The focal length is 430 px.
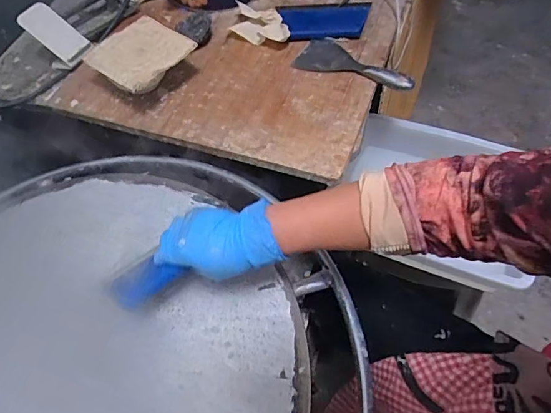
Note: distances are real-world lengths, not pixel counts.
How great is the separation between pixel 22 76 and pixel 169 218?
545 mm

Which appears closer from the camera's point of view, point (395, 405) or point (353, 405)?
point (395, 405)

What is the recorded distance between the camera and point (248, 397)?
0.477 m

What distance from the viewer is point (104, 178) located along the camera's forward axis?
26.14 inches

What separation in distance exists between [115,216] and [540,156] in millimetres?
528

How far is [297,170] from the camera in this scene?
670mm

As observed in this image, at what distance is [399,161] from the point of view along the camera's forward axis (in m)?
0.917

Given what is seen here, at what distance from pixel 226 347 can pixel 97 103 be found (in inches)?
20.65

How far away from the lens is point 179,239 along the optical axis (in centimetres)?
45.8

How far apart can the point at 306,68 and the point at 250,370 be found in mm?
540

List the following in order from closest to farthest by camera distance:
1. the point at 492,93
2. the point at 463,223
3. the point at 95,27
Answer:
the point at 463,223, the point at 95,27, the point at 492,93

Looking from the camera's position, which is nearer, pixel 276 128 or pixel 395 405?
pixel 395 405

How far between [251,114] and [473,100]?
99.6 cm

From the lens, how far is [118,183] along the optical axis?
2.152 feet

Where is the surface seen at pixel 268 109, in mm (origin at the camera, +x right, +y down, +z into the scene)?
(-12, -169, 737)

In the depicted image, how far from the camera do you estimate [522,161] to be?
13.09 inches

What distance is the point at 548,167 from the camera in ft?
1.004

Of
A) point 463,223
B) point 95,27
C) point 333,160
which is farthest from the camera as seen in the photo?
point 95,27

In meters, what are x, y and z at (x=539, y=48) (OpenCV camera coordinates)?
(0.923, -0.552, 1.474)

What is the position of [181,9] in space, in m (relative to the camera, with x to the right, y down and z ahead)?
(-0.204, -0.431, 0.915)

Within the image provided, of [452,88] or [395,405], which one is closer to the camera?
[395,405]

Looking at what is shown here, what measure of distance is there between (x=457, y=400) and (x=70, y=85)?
32.81 inches

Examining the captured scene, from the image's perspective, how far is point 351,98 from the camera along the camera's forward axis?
729mm
